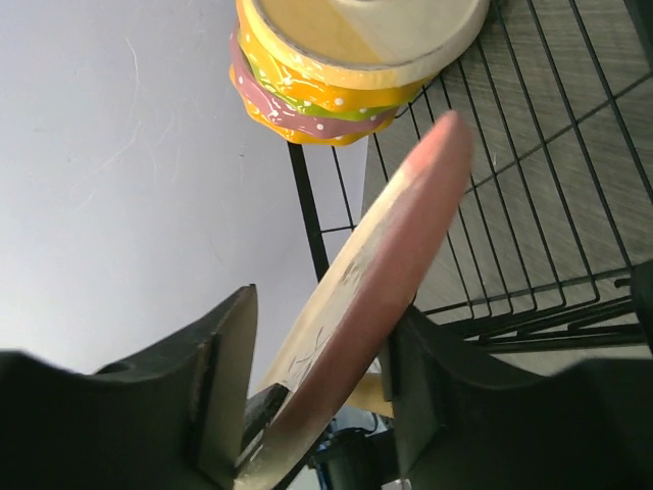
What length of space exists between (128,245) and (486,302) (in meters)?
0.49

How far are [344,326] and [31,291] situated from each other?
0.63 meters

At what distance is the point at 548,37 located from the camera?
0.28 m

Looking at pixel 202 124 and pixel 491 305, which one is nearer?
pixel 491 305

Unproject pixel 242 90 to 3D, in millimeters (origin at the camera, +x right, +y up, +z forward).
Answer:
(-82, 148, 381)

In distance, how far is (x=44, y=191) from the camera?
510 millimetres

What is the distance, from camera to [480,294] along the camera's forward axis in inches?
15.52

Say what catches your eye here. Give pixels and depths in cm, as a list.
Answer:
- cream underside [398, 235]: 10.9 cm

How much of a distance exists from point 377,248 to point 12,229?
0.59 m

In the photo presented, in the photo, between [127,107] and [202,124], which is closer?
[127,107]

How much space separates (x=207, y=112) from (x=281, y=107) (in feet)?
0.73

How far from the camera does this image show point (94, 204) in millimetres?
542

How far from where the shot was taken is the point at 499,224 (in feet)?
1.16

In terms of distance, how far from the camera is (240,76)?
0.37m

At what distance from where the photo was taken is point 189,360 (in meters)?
0.07

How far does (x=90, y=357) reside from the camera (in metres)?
0.66

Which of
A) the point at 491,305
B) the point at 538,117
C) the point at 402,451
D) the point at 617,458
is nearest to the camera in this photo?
the point at 617,458

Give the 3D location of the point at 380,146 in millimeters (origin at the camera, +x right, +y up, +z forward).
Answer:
(69, 130, 532)
